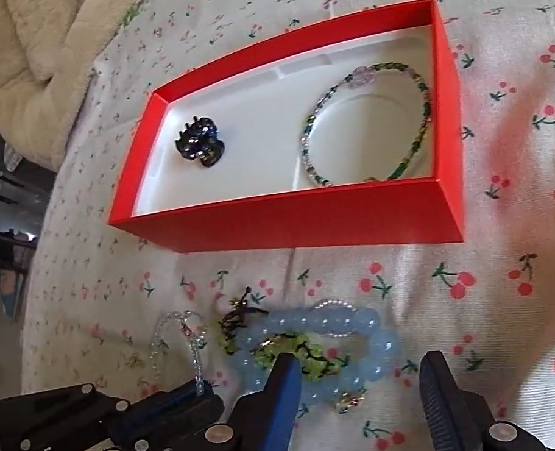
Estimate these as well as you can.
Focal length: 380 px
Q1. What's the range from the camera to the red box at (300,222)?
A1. 15.3 cm

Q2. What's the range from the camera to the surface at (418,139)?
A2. 12.3 cm

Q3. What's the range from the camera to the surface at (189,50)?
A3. 30.4 cm

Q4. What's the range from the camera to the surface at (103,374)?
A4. 25.7 cm

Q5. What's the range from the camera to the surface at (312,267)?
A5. 17.9 cm

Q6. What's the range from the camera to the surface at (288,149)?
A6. 16.9 cm

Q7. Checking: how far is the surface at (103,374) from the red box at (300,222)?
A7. 21.5 cm

